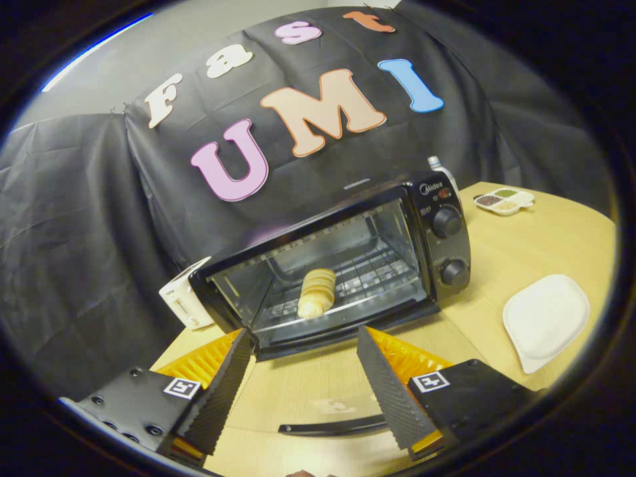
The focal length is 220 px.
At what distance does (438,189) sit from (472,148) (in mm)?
683

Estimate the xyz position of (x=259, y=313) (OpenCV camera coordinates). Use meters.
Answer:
(-0.091, 0.135, 0.312)

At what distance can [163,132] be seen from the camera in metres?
0.688

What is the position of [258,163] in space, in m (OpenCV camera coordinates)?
(-0.206, -0.306, 0.702)

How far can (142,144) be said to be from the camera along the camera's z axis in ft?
2.326

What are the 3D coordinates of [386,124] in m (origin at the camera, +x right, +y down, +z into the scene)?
(0.238, -0.442, 0.614)

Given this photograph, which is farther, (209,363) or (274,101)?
(274,101)

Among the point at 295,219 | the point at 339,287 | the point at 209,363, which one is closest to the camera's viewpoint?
the point at 209,363

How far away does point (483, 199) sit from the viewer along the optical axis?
506 millimetres

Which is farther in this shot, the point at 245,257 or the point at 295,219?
the point at 295,219

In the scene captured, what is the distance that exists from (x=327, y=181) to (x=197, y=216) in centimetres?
55.2

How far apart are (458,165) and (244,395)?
0.946m

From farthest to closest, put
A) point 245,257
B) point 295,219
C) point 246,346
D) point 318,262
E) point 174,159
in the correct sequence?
point 174,159
point 318,262
point 295,219
point 245,257
point 246,346

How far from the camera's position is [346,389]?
198 mm

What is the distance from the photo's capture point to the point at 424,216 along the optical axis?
0.734 ft

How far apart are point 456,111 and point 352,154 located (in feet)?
1.608

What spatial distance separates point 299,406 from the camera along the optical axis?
186 mm

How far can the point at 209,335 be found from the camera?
1.419 ft

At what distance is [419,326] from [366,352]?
19.0cm

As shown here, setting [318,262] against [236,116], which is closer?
[318,262]

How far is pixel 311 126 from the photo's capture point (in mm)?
636

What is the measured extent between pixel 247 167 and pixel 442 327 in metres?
0.768

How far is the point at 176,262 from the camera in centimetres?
85.7
